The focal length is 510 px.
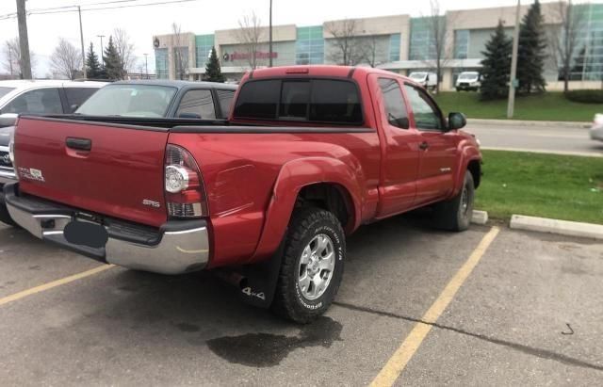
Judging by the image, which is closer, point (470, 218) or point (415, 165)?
point (415, 165)

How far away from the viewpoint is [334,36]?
6050 cm

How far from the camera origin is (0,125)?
6.21 metres

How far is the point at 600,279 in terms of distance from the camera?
16.0 ft

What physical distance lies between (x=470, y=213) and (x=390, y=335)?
3.58 metres

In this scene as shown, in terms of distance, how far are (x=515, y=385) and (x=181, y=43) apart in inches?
2568

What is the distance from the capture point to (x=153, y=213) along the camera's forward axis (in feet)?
9.96

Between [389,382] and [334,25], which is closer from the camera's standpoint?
[389,382]

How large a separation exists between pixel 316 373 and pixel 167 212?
4.39 feet

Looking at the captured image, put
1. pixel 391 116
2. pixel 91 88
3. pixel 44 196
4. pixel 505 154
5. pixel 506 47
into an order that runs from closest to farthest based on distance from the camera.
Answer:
pixel 44 196 < pixel 391 116 < pixel 91 88 < pixel 505 154 < pixel 506 47

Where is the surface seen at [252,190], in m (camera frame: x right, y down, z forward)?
(-0.31, -0.02, 3.19)

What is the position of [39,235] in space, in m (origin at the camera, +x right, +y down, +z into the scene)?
(-1.84, 0.30, 3.59)

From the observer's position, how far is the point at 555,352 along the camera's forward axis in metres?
3.47

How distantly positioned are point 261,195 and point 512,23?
66.6 meters

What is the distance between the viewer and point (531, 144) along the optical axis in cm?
1595

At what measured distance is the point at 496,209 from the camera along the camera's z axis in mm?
7387

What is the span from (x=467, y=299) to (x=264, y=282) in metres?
1.87

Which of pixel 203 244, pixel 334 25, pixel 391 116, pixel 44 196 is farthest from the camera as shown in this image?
pixel 334 25

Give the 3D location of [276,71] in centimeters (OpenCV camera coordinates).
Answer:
(-25, -121, 508)

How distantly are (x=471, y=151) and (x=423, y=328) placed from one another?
131 inches

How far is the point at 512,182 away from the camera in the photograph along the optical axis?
9961mm

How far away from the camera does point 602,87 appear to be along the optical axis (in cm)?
4550

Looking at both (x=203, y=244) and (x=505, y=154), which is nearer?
(x=203, y=244)
